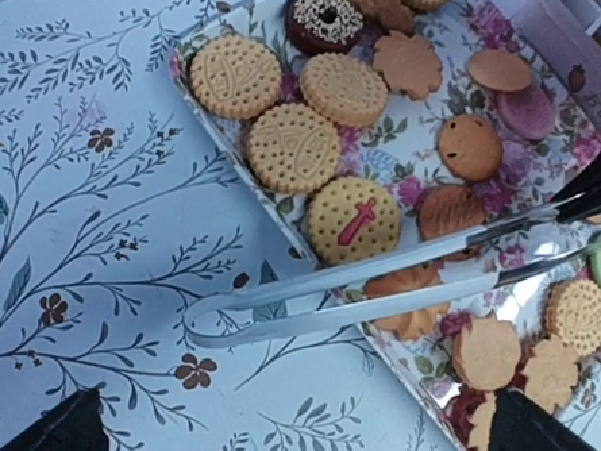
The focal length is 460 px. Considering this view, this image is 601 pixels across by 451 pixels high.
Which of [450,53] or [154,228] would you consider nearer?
[154,228]

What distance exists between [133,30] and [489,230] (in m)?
0.22

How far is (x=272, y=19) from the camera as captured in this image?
248mm

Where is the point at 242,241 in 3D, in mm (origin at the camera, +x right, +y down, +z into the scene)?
(-28, 8, 225)

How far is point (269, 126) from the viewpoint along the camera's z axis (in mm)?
225

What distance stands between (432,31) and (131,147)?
19.9cm

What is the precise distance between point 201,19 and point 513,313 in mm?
248

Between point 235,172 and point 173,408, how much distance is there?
121 millimetres

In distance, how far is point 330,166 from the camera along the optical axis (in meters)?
0.23

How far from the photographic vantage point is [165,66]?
23.7cm

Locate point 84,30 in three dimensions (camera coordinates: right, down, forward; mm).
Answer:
(-127, -112, 232)

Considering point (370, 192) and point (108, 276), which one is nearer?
point (108, 276)

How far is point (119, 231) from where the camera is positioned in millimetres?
215

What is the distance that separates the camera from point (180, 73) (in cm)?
22.3

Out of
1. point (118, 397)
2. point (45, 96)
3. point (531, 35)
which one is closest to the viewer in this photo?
point (118, 397)

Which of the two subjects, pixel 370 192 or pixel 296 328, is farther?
pixel 370 192

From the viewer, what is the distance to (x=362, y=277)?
203 millimetres

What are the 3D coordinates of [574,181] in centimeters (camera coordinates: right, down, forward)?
(13.7, -2.0, 20.1)

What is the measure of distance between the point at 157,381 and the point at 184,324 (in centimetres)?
3.1

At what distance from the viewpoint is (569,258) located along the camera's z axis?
0.807ft

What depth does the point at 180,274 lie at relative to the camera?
0.710 feet

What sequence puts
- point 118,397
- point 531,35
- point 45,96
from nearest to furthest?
point 118,397
point 45,96
point 531,35

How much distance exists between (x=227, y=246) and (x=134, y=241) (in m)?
0.05
